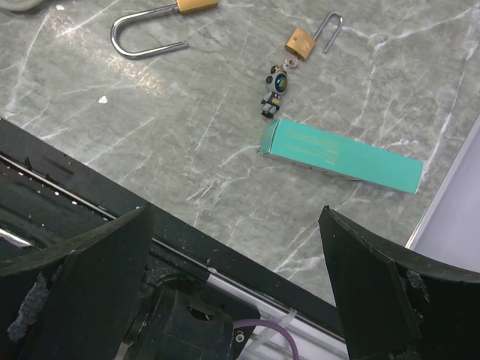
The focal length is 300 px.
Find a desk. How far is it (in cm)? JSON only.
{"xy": [150, 120], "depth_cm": 33.7}
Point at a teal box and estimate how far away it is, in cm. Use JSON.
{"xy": [341, 156], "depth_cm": 32.8}
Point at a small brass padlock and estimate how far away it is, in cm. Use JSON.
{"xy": [300, 43], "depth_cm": 35.3}
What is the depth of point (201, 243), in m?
0.356
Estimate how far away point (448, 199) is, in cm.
42.6
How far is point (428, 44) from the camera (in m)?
0.397
